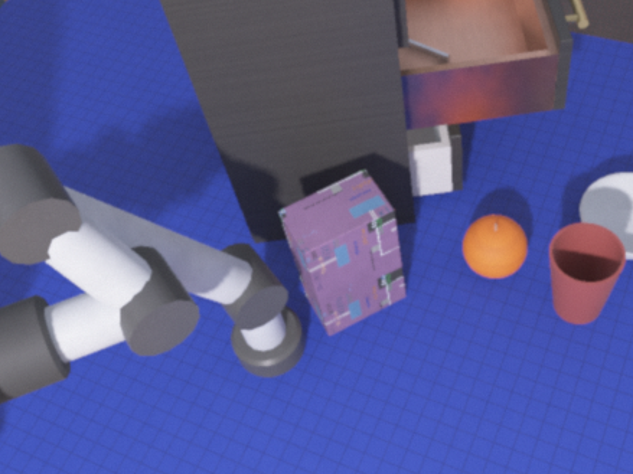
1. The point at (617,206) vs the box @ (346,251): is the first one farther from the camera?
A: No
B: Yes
B
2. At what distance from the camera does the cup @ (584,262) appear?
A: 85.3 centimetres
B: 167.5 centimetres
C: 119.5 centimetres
A
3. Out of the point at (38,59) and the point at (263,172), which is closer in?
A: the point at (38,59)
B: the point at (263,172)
B
